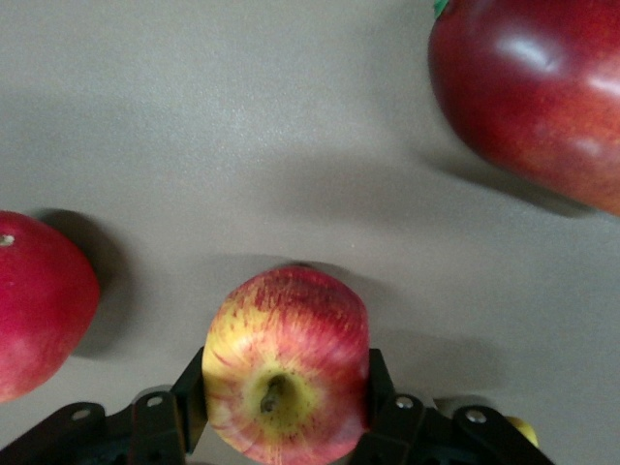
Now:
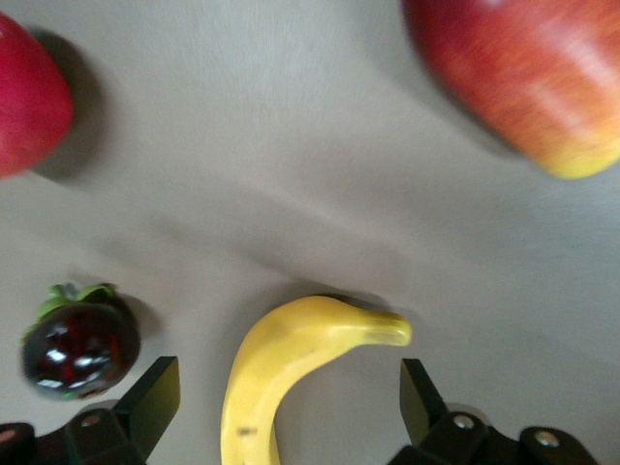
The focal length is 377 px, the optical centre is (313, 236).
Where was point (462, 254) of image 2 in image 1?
[561, 324]
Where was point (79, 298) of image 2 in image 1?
out of view
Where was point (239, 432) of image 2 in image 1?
out of view
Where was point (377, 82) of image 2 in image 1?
[422, 173]
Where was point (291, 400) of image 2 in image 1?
out of view
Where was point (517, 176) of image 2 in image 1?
[600, 229]
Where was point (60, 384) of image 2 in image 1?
out of view
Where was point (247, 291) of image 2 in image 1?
hidden
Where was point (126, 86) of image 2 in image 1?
[150, 243]
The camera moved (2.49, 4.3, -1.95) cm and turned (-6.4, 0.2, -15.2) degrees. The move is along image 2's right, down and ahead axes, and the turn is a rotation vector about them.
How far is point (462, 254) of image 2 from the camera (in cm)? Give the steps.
In image 1: (561, 324)
Lens distortion: small
With the camera's turn undone = (561, 324) rotated by (6.4, -0.2, 15.2) degrees = (527, 340)
Parallax in y = 340 - 254 = 86 px
Pixels from centre = 340 - 236 = 104 px
Depth = (focal length × move down - pixels from centre × move ahead) / parallax = (377 × 4.3 - 104 × (-1.95)) / 86 = (1621.1 - (-202.8)) / 86 = 1823.9 / 86 = 21.2 cm
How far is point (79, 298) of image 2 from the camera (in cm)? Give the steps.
In image 1: out of view, so can't triangulate
Depth by eye ≈ 22.8 cm
